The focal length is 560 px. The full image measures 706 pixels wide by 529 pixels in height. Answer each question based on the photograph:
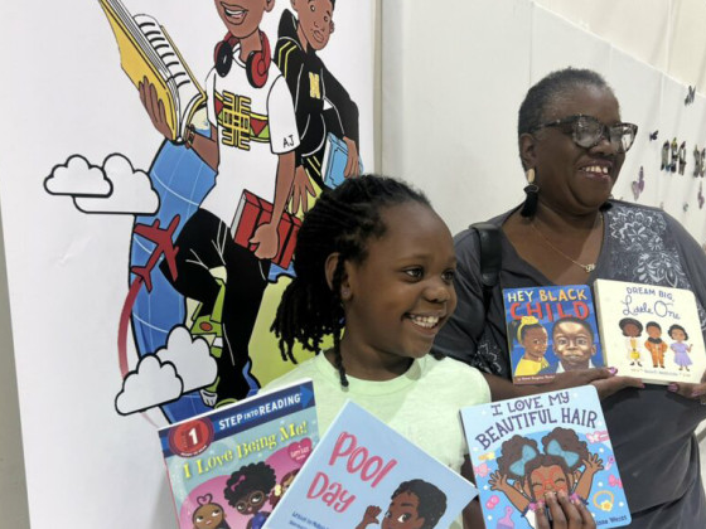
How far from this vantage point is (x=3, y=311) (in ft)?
2.97

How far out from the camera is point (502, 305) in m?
1.19

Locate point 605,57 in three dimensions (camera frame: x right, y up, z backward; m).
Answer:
(1.11, 0.91, -2.38)

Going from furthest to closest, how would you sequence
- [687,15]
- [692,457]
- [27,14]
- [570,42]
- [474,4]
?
[687,15] > [570,42] > [474,4] > [692,457] > [27,14]

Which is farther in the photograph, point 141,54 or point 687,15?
point 687,15

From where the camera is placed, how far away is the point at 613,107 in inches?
48.0

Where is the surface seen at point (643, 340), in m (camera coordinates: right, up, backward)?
(0.64, -0.17, -1.19)

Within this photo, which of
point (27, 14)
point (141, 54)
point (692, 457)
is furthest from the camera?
point (692, 457)

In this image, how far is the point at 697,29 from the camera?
352 cm

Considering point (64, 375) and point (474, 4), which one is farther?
point (474, 4)

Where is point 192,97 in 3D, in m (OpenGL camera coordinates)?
(-0.28, 0.29, -0.99)

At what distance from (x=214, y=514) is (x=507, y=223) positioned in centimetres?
88

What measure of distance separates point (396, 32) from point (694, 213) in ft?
9.14

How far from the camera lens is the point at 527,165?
1.32 m

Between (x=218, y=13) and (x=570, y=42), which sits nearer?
(x=218, y=13)

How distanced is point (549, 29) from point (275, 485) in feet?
6.22

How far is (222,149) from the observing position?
3.45 feet

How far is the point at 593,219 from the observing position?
1302mm

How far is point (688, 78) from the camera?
11.4 feet

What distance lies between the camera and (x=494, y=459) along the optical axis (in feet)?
2.96

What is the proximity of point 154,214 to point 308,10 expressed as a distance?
1.91 ft

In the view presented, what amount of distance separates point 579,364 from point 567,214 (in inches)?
13.9

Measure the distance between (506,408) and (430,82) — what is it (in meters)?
1.02
